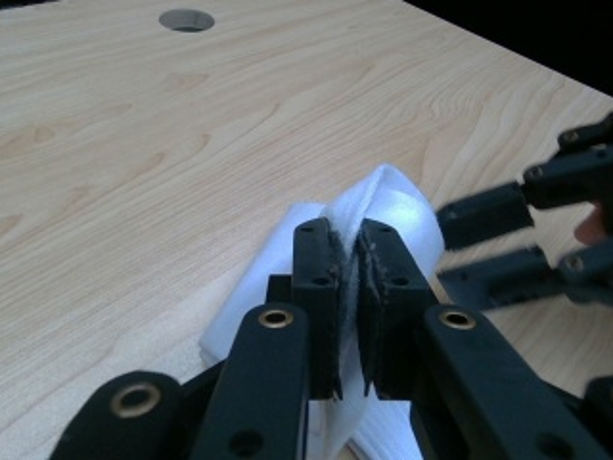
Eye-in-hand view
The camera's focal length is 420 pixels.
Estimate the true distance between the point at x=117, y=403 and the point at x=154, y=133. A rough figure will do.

Roughly 238mm.

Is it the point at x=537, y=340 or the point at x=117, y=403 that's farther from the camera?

It would be the point at x=537, y=340.

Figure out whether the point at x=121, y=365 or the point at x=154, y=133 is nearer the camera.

The point at x=121, y=365 is closest.

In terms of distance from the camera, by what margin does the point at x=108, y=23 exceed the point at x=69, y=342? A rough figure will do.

Roughly 184mm farther from the camera.

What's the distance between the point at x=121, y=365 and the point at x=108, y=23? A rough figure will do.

Straight line: 313mm.

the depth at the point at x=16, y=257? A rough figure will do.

193mm from the camera.

